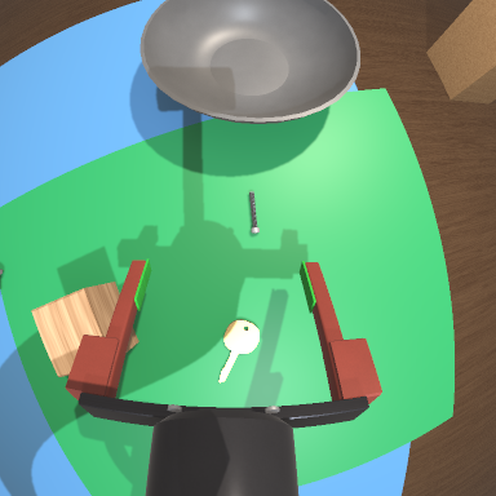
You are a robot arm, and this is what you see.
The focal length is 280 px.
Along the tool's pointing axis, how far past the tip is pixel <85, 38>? 0.198 m
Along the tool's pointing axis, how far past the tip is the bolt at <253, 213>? 0.051 m
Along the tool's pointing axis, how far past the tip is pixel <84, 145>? 0.103 m
